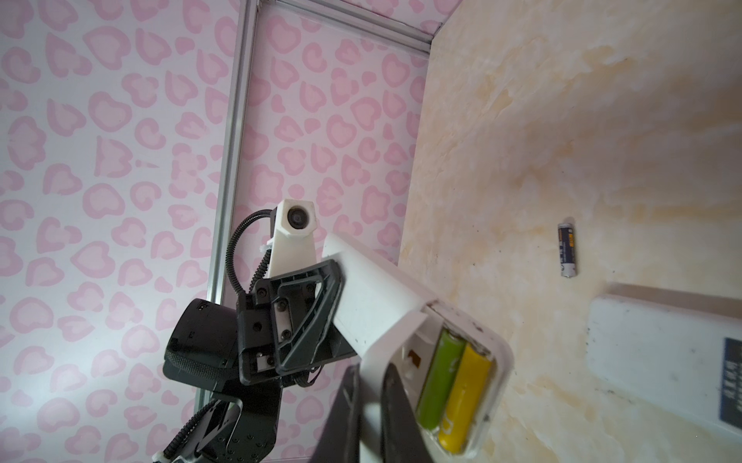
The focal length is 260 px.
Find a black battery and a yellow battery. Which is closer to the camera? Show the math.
Black battery: at (567, 250), depth ≈ 21.6 cm
Yellow battery: at (466, 396), depth ≈ 9.8 cm
Compare the depths: 9.8 < 21.6
Closer: yellow battery
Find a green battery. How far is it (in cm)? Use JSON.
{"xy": [439, 376], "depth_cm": 10.3}
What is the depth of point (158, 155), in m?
0.55
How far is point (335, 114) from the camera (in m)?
0.62
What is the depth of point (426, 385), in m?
0.10
